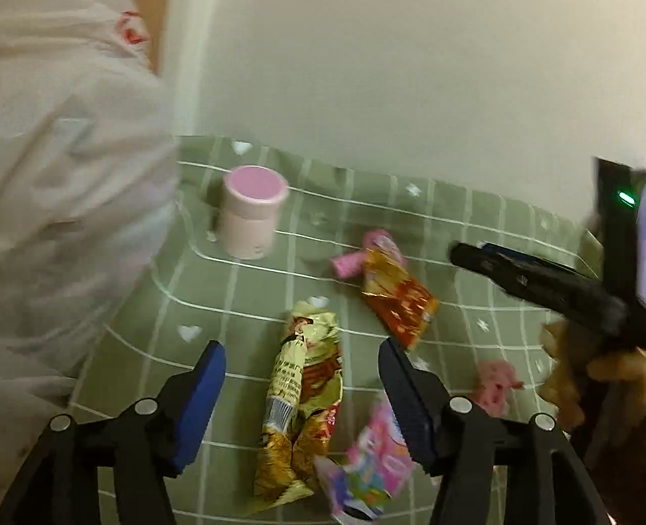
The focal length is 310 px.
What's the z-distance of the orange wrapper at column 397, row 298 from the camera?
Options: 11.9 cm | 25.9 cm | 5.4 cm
25.9 cm
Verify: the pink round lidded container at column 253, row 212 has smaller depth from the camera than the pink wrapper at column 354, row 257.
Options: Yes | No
Yes
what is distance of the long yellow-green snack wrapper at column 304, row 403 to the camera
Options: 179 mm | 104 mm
179 mm
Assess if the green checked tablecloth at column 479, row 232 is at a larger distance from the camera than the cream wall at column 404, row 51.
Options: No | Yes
Yes
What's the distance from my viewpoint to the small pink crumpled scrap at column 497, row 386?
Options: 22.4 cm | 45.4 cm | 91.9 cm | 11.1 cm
22.4 cm
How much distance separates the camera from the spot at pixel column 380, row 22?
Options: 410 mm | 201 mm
201 mm
